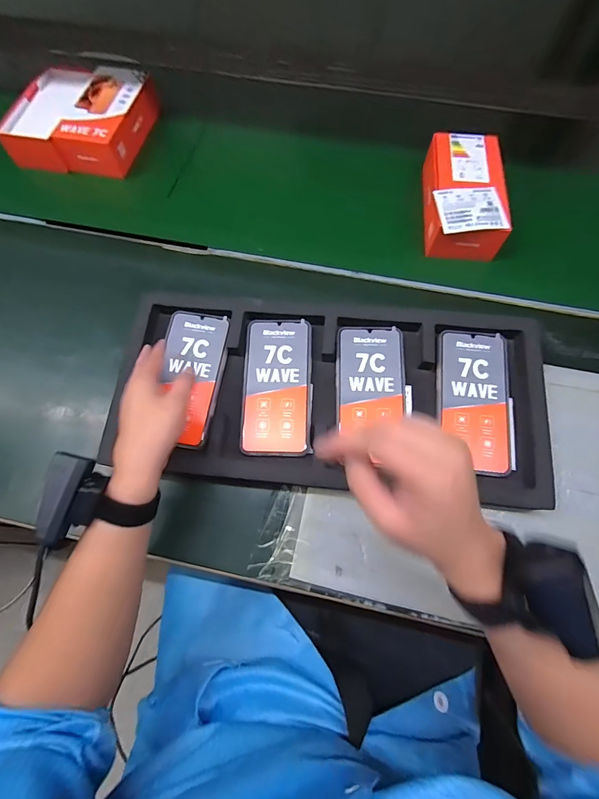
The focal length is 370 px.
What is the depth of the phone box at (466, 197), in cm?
53.2
